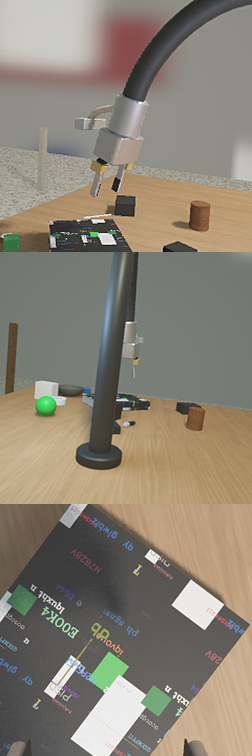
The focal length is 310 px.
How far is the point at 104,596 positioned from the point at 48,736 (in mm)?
103

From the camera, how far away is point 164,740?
0.796 ft

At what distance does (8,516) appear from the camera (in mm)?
235

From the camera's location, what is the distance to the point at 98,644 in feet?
0.684

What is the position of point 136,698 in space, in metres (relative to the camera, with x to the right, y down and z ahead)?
(0.007, 0.047, 0.210)

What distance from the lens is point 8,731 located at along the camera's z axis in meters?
0.208

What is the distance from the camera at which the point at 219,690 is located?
24.3 centimetres

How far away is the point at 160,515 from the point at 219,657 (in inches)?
4.61

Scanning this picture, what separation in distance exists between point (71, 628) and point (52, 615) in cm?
1.6

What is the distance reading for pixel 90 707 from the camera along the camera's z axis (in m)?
0.209

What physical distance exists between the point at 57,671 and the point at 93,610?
4.9cm

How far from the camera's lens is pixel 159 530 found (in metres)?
0.239

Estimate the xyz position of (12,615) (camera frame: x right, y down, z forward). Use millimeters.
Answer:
(-78, -10, 206)

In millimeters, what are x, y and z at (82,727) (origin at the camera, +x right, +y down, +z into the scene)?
(-30, 67, 209)

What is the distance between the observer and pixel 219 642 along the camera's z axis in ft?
0.693

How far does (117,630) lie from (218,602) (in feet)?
0.232

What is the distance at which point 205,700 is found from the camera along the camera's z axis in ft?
0.797
